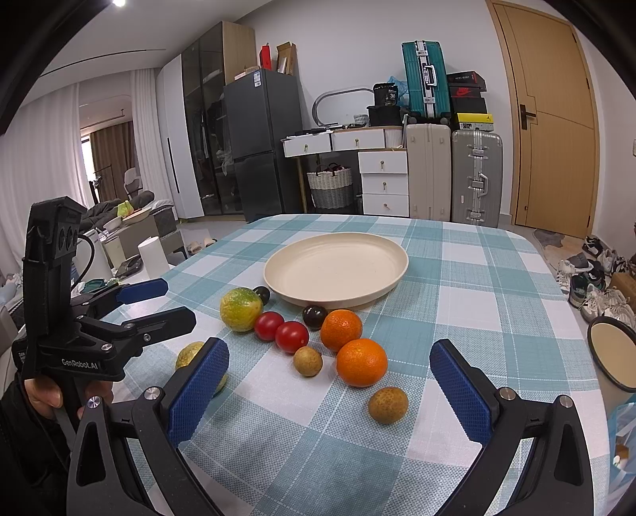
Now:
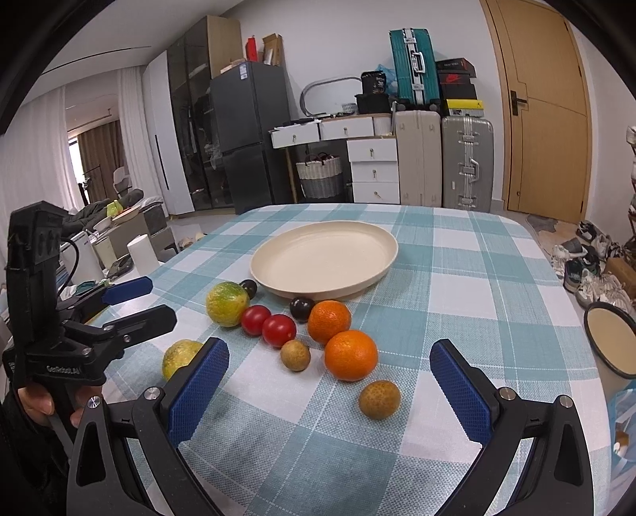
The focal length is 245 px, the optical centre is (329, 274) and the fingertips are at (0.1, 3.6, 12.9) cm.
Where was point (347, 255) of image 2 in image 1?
[358, 266]
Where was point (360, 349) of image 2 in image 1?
[371, 356]
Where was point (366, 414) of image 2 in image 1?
[375, 418]
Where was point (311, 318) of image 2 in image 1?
[324, 325]
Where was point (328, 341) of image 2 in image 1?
[341, 348]
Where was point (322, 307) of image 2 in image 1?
[335, 315]
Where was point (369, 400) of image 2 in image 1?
[378, 405]
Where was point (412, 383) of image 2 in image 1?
[419, 391]
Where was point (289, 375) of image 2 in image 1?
[301, 380]
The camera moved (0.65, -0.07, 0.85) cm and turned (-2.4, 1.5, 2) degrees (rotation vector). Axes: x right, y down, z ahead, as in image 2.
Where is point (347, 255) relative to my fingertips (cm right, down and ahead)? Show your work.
Same point in image 1: (358, 266)
Lens distortion: small
Corrected for the turn = (358, 266) rotated by (2.4, -1.5, -2) degrees = (351, 255)
Parallax in x = 351 - 347 = 4 px, too small to triangulate
Depth by eye ~ 34.8 cm
Right of the camera = (x - centre x) * depth / focal length = (347 - 329) * 34.8 / 245 = 2.6 cm
Down from the camera = (y - centre y) * depth / focal length = (255 - 274) * 34.8 / 245 = -2.7 cm
Offset = (right, down, depth) - fingertips = (2.6, -2.7, 34.8) - (0.1, 3.6, 12.9) = (2.5, -6.3, 21.9) cm
Between the fingers? no
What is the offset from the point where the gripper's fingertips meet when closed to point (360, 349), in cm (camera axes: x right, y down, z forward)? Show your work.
Same point in image 1: (371, 356)
Lens distortion: small
Corrected for the turn = (371, 356) rotated by (2.4, -1.5, -2) degrees = (367, 343)
Parallax in x = 367 - 360 = 7 px, too small to triangulate
Depth by eye ~ 17.1 cm
Right of the camera ~ 2.2 cm
Down from the camera ~ 5.4 cm
Offset = (right, down, depth) - fingertips = (2.2, 5.4, 17.1) - (0.1, 3.6, 12.9) = (2.1, 1.8, 4.2) cm
Between the fingers? no
